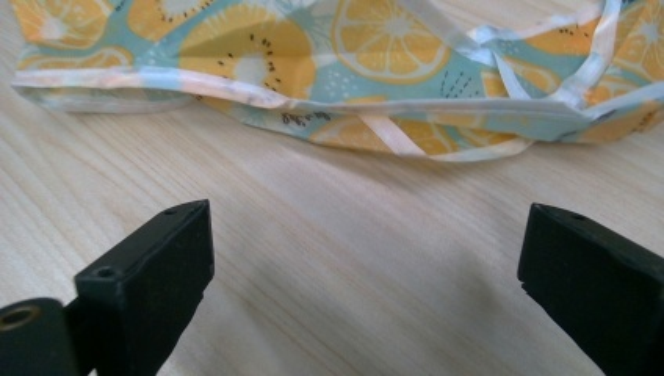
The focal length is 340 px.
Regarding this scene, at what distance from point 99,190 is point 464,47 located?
15.5 centimetres

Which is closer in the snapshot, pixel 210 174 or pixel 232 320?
pixel 232 320

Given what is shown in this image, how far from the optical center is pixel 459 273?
0.109 metres

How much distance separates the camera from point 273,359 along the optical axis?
0.330ft

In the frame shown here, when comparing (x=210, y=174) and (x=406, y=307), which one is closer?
(x=406, y=307)

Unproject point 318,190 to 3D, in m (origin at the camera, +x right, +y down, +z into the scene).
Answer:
(-0.005, 0.001, 0.125)

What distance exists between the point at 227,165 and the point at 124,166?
4.0 cm

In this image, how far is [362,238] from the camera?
0.383 feet

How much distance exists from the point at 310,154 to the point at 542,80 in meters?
0.102

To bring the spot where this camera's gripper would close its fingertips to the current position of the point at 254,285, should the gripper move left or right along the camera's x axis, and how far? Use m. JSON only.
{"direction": "left", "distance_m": 0.034}

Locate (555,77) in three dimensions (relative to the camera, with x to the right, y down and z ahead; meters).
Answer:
(0.094, -0.046, 0.142)

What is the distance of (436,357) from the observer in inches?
3.92

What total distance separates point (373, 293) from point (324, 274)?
16mm

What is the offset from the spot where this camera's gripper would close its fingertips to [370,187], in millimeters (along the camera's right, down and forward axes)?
(5, -7, 12)

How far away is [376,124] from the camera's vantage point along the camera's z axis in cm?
12.9

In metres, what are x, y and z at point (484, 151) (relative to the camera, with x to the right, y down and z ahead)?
(0.058, -0.014, 0.128)

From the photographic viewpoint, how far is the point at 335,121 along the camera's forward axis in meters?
0.130

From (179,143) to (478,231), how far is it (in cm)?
11.7

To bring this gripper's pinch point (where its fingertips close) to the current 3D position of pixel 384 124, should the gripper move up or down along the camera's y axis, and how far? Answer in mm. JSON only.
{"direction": "up", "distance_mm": 30}

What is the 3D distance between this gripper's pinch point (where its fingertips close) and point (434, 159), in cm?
3.7

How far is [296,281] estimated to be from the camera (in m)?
0.109

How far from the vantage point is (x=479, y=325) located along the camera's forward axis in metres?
0.105

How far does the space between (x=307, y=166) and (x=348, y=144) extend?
0.69 inches

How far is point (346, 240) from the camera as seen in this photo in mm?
117

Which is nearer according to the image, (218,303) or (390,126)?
(218,303)
